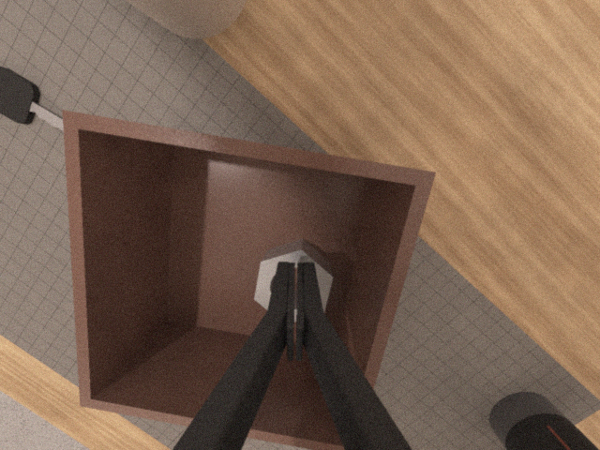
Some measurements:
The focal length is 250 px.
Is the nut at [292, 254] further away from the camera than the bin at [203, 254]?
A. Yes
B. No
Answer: B
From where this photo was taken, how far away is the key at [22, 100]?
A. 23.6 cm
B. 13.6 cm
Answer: B
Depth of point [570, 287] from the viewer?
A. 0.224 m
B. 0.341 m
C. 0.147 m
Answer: C
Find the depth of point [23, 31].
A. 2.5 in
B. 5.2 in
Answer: B
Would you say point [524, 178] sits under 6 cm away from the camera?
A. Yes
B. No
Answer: B
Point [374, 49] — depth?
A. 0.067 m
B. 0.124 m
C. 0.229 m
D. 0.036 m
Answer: B
